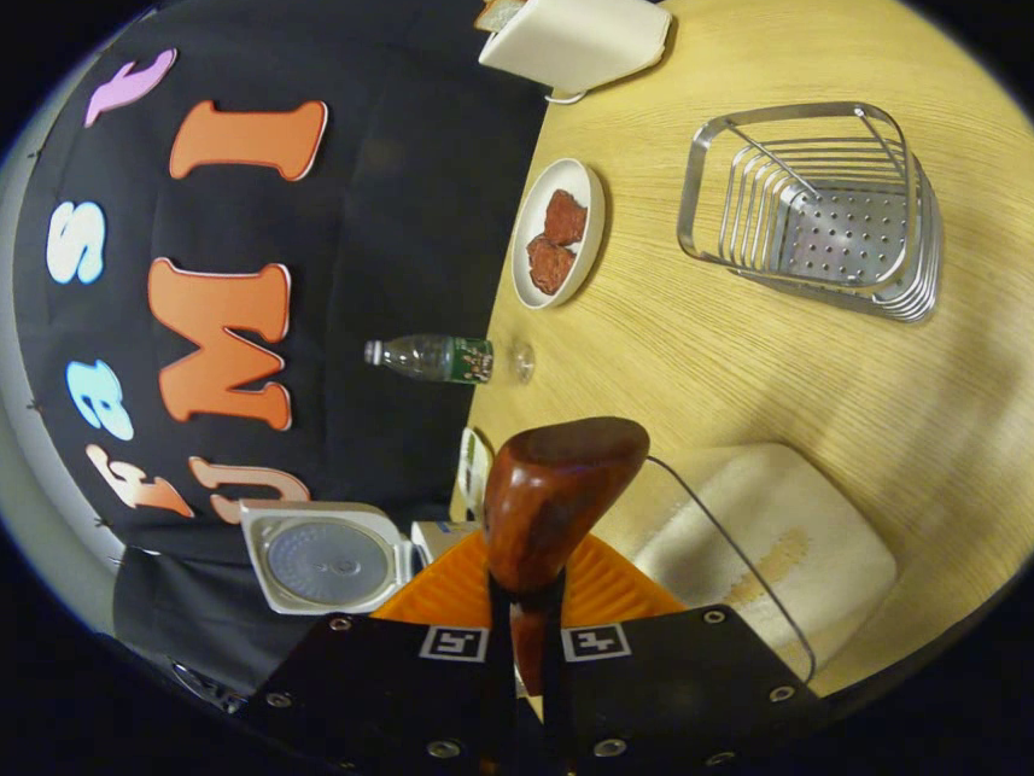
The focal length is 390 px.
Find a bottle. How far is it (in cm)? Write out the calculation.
Location: (430, 357)
Opposite edges: (364, 353), (533, 364)
Size in the image = √((533 - 364)² + (364 - 353)²) = 169 px
True size ≈ 21.6 cm
Distance from the camera = focal length × true size / size in the image = 390 × 21.6 / 169 = 49.8 cm
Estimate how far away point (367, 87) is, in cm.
45.9
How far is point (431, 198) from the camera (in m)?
0.587
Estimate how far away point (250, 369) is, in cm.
59.0
